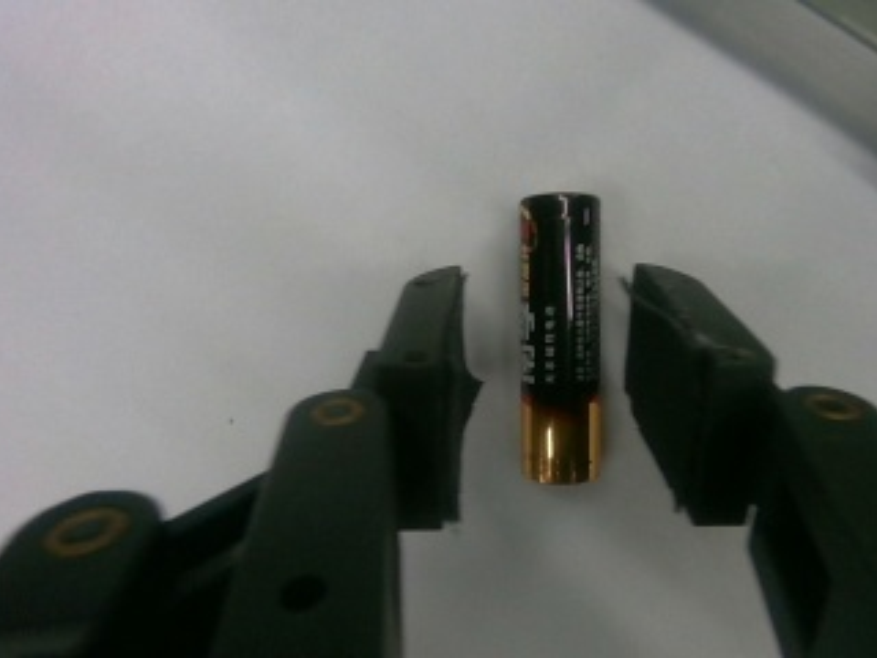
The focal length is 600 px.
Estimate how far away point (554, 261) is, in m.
0.100
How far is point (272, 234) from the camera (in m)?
0.116
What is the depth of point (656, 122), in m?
0.109
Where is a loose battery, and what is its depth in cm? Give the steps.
Pixel: (557, 335)
Opposite edges: (559, 193), (562, 483)
Size in the image = sqrt((562 - 559)^2 + (483 - 193)^2) = 290 px
True size: about 4.9 cm
Distance from the camera = focal length * true size / size in the image = 600 * 4.9 / 290 = 10.1 cm
